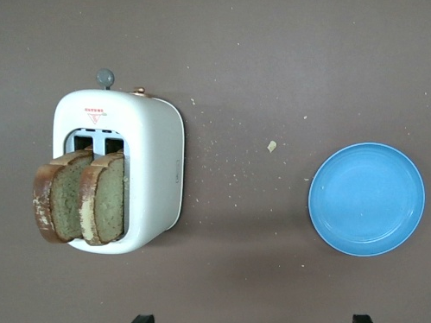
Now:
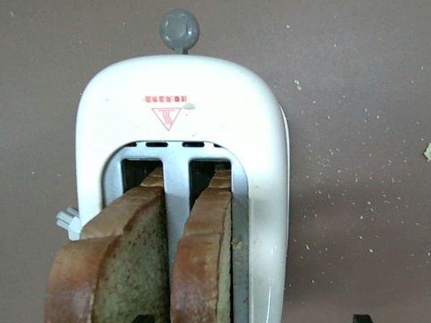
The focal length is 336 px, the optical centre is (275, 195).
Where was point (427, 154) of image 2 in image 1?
[269, 148]
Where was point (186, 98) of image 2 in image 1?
[103, 110]
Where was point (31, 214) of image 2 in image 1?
[31, 168]
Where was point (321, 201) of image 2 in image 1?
[206, 172]
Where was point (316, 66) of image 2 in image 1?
[204, 91]
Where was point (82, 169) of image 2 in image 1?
[55, 139]
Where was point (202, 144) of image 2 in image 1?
[110, 131]
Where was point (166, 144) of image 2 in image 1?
[94, 130]
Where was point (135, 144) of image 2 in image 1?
[80, 129]
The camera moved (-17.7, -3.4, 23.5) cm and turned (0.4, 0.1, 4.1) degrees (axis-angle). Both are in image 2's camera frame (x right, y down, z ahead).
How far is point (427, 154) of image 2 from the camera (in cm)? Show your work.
Same point in image 1: (269, 148)
Lens distortion: small
With the camera's turn undone = (269, 148) rotated by (-0.4, -0.1, -4.1) degrees = (265, 151)
Disparity in x = 265 - 427 = -162 px
Pixels from centre = 265 - 275 = -10 px
Depth = (focal length * move right - pixels from centre * move ahead) / disparity = (336 * (-17.7) - (-10) * 23.5) / (-162) = (-5947.2 - (-235)) / (-162) = -5712.2 / (-162) = 35.3 cm
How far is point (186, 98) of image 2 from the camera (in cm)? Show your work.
Same point in image 1: (103, 110)
Lens distortion: small
With the camera's turn undone = (103, 110) rotated by (-0.4, -0.1, -4.1) degrees = (97, 125)
Disparity in x = 97 - 186 = -89 px
Pixels from centre = 97 - 275 = -178 px
Depth = (focal length * move right - pixels from centre * move ahead) / disparity = (336 * (-17.7) - (-178) * 23.5) / (-89) = (-5947.2 - (-4183)) / (-89) = -1764.2 / (-89) = 19.8 cm
